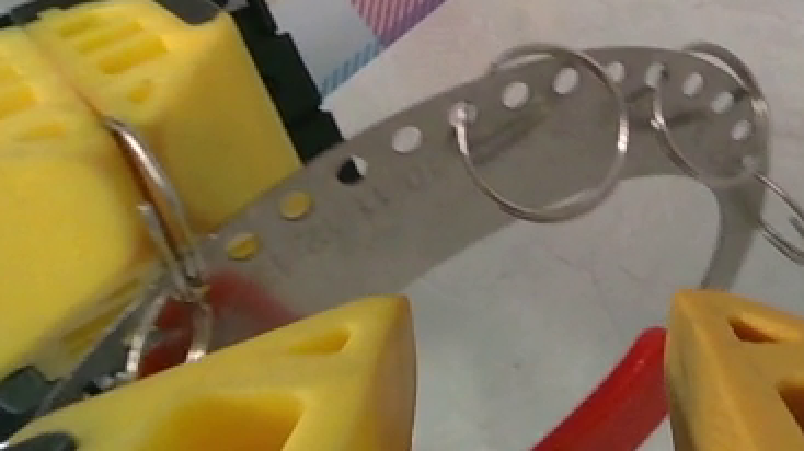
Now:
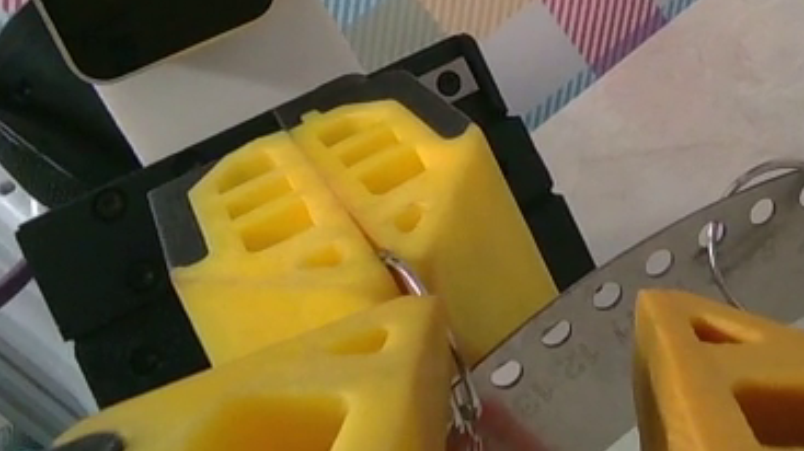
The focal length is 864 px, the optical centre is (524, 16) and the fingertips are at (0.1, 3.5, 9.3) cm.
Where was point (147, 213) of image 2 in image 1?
out of view
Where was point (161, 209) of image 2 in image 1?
out of view
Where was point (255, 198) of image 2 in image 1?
out of view
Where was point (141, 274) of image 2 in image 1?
out of view
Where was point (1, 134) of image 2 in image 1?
out of view
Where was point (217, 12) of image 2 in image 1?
out of view
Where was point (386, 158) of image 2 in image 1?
[127, 45]
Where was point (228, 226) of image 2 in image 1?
out of view
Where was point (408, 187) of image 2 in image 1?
[145, 66]
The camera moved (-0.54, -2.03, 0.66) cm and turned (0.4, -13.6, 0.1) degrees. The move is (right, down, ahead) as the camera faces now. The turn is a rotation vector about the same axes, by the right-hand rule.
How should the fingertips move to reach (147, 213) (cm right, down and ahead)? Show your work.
In image 1: out of view, so can't triangulate
Depth ≈ 16.5 cm
Right of the camera = (x - centre x) * depth / focal length = (147 - 524) * 16.5 / 864 = -7.2 cm
Down from the camera = (y - centre y) * depth / focal length = (213 - 16) * 16.5 / 864 = 3.8 cm
Offset = (right, down, depth) - fingertips = (-7.2, 3.8, 16.5) - (0.1, 3.5, 9.3) = (-7.3, 0.3, 7.2) cm
Between the fingers? no
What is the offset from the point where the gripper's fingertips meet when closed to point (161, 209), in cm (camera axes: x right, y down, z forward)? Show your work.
In image 1: out of view, so can't triangulate
Depth ≈ 14.2 cm
Right of the camera = (x - centre x) * depth / focal length = (161 - 524) * 14.2 / 864 = -6.0 cm
Down from the camera = (y - centre y) * depth / focal length = (209 - 16) * 14.2 / 864 = 3.2 cm
Offset = (right, down, depth) - fingertips = (-6.0, 3.2, 14.2) - (0.1, 3.5, 9.3) = (-6.1, -0.3, 4.9) cm
Between the fingers? no
